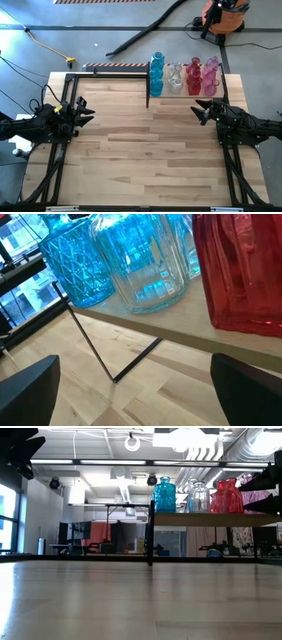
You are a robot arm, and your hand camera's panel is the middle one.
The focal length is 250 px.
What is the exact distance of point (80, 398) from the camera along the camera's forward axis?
38.1 cm

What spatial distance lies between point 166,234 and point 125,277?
0.144 feet

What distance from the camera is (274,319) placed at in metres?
0.126

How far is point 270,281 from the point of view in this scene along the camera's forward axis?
0.119 m

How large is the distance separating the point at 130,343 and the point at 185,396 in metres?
0.174

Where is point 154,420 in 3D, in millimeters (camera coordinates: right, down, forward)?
(15, 119, 297)

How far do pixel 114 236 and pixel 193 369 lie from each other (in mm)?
227

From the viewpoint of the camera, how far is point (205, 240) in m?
0.127

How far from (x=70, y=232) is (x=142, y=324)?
0.412 feet

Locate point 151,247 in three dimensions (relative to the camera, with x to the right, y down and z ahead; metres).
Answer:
(0.007, -0.053, 0.184)

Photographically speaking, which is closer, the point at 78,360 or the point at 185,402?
the point at 185,402

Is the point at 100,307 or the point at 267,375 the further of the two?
the point at 100,307

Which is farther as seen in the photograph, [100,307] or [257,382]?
[100,307]

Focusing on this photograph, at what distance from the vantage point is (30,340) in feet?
2.218

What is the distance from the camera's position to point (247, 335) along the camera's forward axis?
0.139 metres

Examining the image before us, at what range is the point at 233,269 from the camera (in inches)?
4.93

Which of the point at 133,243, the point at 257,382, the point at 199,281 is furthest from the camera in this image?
the point at 199,281

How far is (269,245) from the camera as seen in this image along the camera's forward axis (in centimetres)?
11.1

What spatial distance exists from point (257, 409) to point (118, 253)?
0.140m

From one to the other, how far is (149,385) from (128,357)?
8.7cm

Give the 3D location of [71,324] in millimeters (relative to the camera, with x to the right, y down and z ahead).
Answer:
(-188, 12, 649)

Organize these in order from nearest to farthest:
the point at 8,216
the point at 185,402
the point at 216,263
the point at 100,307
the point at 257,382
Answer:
1. the point at 257,382
2. the point at 216,263
3. the point at 100,307
4. the point at 185,402
5. the point at 8,216

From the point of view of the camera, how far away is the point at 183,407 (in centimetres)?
29.8
